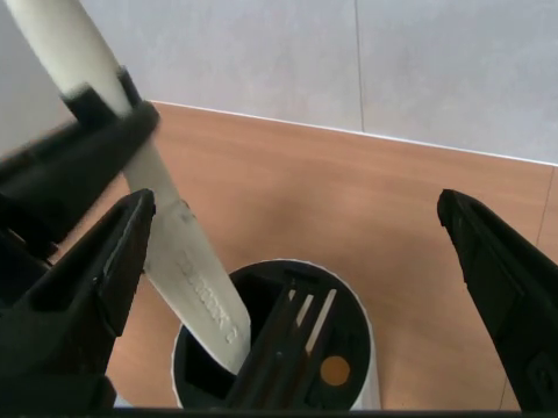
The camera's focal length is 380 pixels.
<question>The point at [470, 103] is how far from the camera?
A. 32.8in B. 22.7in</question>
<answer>B</answer>
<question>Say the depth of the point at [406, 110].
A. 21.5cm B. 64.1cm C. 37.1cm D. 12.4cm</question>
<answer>B</answer>
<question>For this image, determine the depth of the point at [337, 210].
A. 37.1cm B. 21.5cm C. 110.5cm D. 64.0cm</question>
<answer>D</answer>
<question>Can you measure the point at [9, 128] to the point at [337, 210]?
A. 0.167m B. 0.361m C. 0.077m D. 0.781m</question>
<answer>D</answer>
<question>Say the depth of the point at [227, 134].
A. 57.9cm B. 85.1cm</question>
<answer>B</answer>
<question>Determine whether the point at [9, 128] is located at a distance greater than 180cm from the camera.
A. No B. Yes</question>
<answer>A</answer>
